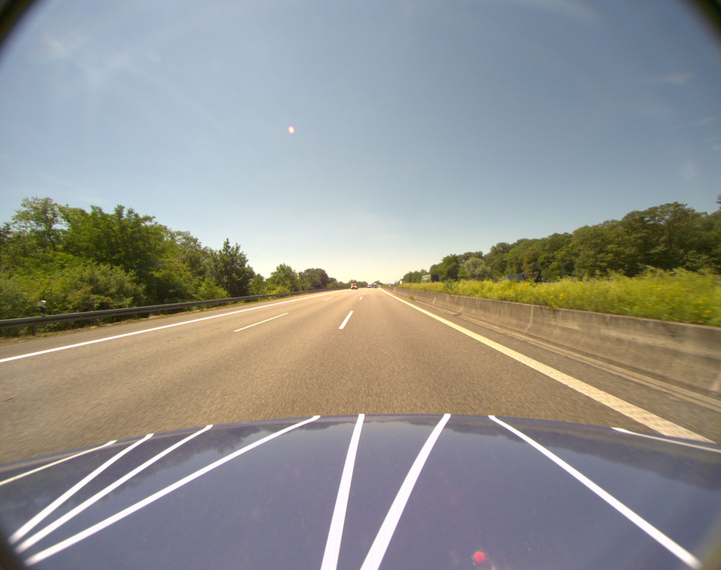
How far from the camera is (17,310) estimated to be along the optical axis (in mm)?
11232

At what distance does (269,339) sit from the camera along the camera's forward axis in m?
7.98

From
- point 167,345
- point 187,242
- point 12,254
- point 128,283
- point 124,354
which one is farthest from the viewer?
point 187,242

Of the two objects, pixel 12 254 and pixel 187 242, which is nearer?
pixel 12 254

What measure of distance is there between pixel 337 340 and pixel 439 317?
594cm

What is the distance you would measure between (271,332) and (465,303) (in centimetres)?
842

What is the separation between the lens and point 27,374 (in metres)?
5.31

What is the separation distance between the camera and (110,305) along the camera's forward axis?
13.4 meters

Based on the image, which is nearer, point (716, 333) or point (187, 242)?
point (716, 333)

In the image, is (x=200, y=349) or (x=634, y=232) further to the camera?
(x=634, y=232)

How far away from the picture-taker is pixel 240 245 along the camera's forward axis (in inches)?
1258

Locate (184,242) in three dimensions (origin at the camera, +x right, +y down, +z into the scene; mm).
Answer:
(-37563, -9619, 53708)

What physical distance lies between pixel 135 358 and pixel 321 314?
356 inches

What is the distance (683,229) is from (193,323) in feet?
365

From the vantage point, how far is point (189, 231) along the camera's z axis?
5510cm

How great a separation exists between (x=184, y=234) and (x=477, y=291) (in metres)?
60.7

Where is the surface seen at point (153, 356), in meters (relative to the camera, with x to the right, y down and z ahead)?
(-5.29, 1.74, 6.43)

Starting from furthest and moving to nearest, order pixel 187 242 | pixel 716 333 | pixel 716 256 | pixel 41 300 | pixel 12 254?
pixel 716 256, pixel 187 242, pixel 12 254, pixel 41 300, pixel 716 333

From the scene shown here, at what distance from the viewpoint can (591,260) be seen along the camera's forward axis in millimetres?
72596

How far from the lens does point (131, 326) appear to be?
476 inches

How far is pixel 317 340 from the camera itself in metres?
7.78

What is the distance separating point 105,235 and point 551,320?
2422 cm

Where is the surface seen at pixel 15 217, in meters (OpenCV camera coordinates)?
(-50.92, -10.25, 37.18)
